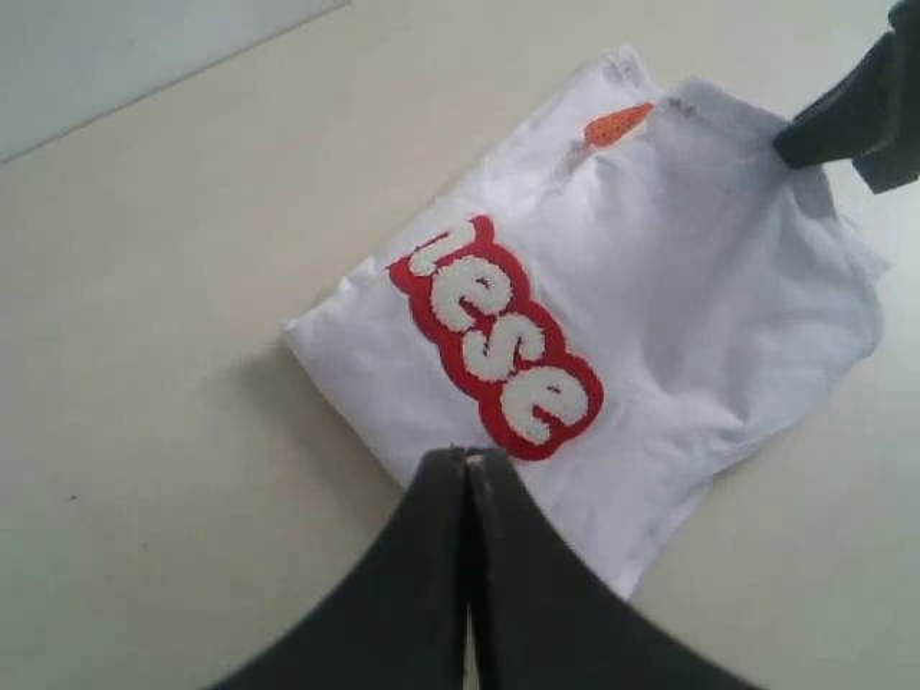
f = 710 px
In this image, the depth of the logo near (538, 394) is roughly 382 mm.
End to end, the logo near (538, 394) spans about 139 mm.
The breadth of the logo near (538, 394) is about 68 mm.
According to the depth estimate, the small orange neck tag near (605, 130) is 481 mm from the camera.
